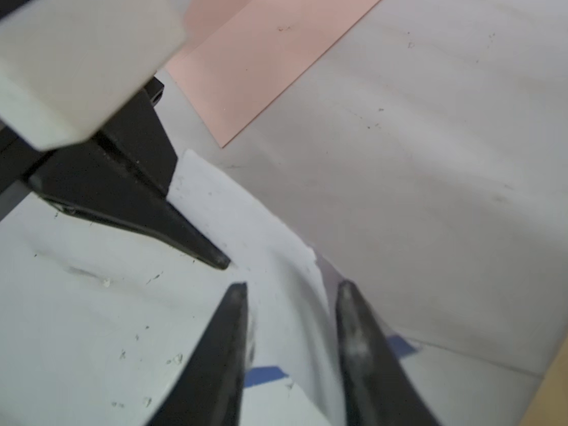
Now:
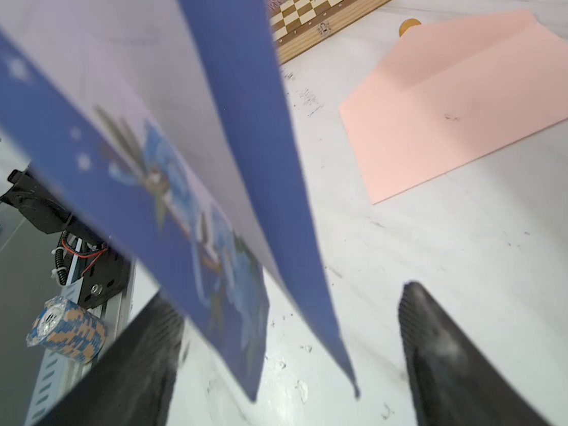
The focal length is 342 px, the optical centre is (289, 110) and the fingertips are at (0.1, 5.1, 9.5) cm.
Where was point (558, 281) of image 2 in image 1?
[419, 141]
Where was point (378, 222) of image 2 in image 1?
[232, 164]
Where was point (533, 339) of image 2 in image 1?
[413, 207]
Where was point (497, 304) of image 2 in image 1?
[370, 187]
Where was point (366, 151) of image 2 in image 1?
[203, 93]
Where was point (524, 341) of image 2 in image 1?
[406, 214]
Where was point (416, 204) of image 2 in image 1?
[269, 127]
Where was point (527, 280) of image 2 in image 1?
[393, 153]
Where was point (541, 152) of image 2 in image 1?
[373, 30]
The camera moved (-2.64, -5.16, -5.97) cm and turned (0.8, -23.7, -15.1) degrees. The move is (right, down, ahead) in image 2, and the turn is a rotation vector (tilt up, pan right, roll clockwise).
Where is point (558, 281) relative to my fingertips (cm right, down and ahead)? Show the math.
In image 1: (419, 141)
Lens distortion: small, but non-square pixels can throw off triangulation
Depth ≈ 21.6 cm
Right of the camera ≈ 17.0 cm
Down from the camera ≈ 10.1 cm
Offset = (right, down, depth) - fingertips = (17.0, 10.1, 21.6) - (0.1, 5.1, 9.5) = (16.9, 5.0, 12.1) cm
Between the fingers? no
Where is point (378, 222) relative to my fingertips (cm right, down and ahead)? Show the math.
In image 1: (232, 164)
Lens distortion: small, but non-square pixels can throw off triangulation
Depth ≈ 30.0 cm
Right of the camera ≈ 7.8 cm
Down from the camera ≈ 9.2 cm
Offset = (right, down, depth) - fingertips = (7.8, 9.2, 30.0) - (0.1, 5.1, 9.5) = (7.7, 4.1, 20.5) cm
Between the fingers? no
